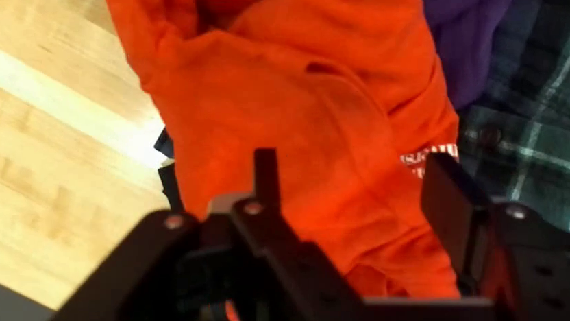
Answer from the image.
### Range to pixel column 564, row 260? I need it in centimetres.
about 10.2 cm

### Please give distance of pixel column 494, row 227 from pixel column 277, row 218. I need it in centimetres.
about 5.1 cm

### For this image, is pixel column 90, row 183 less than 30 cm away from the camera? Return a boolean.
false

